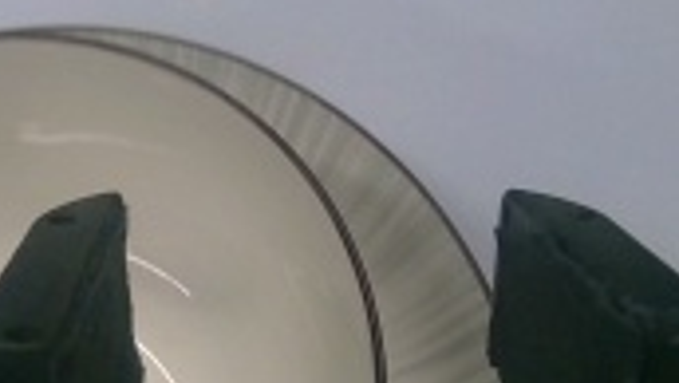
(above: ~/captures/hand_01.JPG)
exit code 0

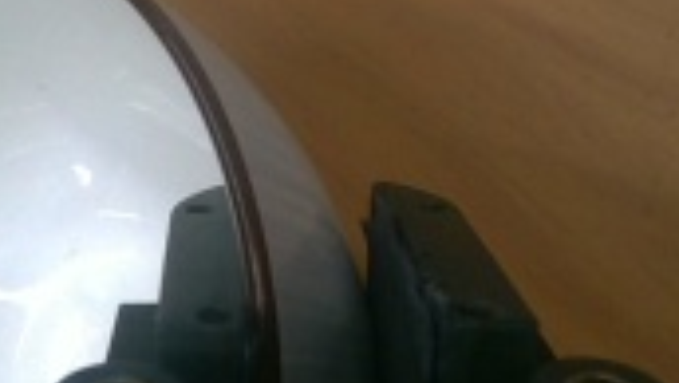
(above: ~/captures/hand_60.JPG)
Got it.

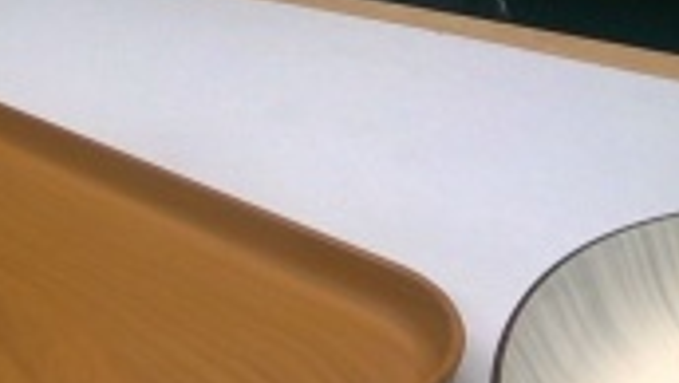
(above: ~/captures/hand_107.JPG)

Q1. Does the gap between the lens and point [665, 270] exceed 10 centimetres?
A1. yes

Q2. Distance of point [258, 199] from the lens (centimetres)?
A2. 30 centimetres

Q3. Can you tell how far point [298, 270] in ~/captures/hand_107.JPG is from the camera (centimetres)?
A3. 25 centimetres

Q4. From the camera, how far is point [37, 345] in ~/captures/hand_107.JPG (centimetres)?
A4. 22 centimetres

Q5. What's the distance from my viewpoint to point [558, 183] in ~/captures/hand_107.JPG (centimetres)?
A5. 31 centimetres

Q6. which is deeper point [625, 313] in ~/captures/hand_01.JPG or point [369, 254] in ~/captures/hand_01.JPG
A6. point [369, 254] in ~/captures/hand_01.JPG

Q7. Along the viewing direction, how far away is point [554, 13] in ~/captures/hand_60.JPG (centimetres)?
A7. 13 centimetres

